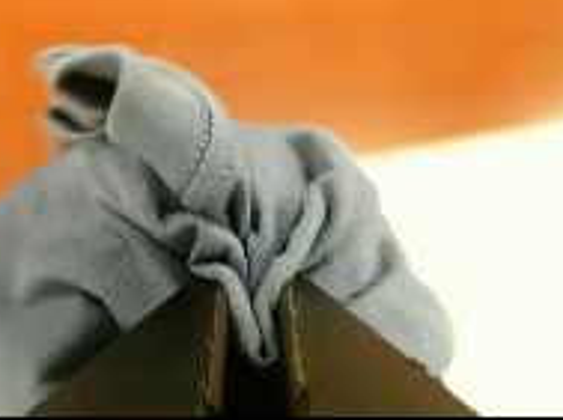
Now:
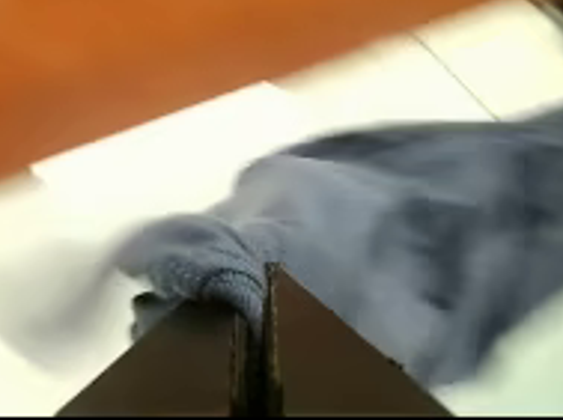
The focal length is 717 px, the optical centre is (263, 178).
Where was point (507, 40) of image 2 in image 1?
out of view
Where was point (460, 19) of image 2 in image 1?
out of view
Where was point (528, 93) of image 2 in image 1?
out of view
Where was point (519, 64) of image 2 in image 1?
out of view
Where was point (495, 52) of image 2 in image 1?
out of view
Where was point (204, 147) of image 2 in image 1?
[440, 189]
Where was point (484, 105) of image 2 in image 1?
out of view
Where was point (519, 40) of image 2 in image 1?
out of view
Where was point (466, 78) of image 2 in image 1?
out of view
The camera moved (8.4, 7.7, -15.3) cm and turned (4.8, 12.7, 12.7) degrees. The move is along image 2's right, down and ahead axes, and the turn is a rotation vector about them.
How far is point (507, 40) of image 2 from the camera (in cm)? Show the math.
Match in image 1: out of view, so can't triangulate
Depth ≈ 109.5 cm
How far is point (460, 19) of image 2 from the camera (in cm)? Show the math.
Match in image 1: out of view, so can't triangulate
Depth ≈ 102.8 cm
